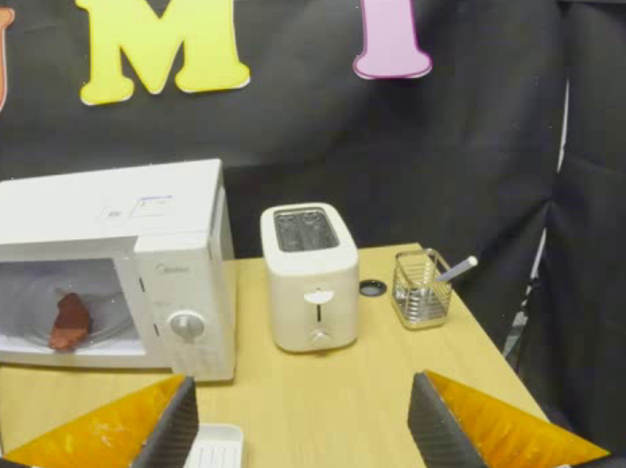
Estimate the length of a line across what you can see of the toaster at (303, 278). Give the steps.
True size: about 12.2 cm
Endpoints: (268, 282), (358, 272)
Apparent size = sqrt((358 - 268)^2 + (282 - 272)^2) = 91 px
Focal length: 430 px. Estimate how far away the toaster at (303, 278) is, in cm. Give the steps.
Depth = focal length * true size / apparent size = 430 * 12.2 / 91 = 57.6 cm
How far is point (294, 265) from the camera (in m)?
0.570
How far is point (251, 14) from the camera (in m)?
0.800
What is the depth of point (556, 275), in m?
1.016
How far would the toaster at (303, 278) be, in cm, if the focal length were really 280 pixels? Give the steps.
Depth = focal length * true size / apparent size = 280 * 12.2 / 91 = 37.5 cm
